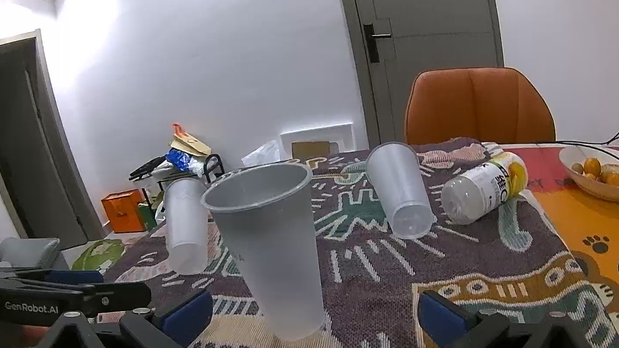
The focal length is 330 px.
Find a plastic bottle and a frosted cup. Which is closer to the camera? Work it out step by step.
Plastic bottle: at (487, 185), depth ≈ 35.6 cm
Frosted cup: at (260, 208), depth ≈ 20.4 cm
Comparison: 20.4 < 35.6
Answer: frosted cup
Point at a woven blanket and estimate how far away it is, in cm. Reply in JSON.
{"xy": [509, 263], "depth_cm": 30.2}
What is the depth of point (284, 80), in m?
1.79
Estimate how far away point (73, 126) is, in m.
2.12
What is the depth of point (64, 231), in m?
2.36
